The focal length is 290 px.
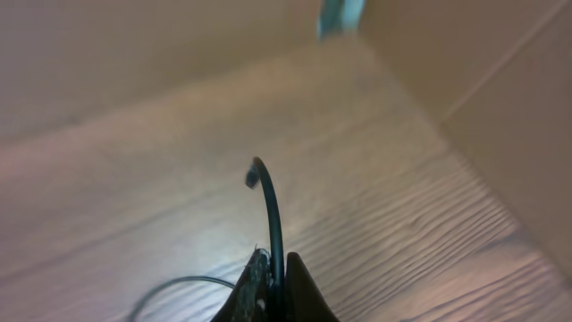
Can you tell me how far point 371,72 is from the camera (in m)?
0.435

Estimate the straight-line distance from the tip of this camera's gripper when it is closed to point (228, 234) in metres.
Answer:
0.242

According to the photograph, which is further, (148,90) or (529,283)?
(148,90)

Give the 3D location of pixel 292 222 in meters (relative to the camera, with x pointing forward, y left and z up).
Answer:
(0.333, -0.011, -0.072)

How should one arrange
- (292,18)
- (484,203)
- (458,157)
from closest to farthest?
1. (484,203)
2. (458,157)
3. (292,18)

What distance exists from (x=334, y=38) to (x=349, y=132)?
0.569 ft

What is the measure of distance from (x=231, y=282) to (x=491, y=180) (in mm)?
333

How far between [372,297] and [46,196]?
15.06 inches

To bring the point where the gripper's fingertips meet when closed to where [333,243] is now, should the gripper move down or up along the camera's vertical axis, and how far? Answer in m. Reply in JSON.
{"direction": "down", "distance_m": 0.059}

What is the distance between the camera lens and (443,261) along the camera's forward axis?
323mm

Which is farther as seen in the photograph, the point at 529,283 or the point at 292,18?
the point at 292,18

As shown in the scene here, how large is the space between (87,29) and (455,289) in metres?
0.477

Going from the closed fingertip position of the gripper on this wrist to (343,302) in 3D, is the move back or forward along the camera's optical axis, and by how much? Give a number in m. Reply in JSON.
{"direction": "forward", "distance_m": 0.205}

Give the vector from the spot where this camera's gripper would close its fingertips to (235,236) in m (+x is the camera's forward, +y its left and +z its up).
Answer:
(0.228, 0.053, -0.051)

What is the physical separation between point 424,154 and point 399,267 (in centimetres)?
15.2

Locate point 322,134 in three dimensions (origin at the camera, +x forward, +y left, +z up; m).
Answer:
(0.385, -0.051, 0.033)

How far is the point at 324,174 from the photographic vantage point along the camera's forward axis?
360 mm

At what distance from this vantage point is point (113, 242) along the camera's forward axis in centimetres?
31.4

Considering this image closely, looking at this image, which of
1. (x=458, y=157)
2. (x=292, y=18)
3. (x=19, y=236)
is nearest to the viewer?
(x=19, y=236)

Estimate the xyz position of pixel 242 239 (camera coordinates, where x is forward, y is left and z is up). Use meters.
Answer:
(0.322, 0.045, -0.088)

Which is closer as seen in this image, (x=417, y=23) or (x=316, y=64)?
(x=417, y=23)

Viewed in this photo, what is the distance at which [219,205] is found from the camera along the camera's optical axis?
0.337 metres

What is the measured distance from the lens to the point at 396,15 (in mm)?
394

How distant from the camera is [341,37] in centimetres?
46.4

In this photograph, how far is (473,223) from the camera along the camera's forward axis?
34.3cm

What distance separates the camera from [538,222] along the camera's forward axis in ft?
1.060

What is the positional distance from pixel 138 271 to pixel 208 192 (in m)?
0.109
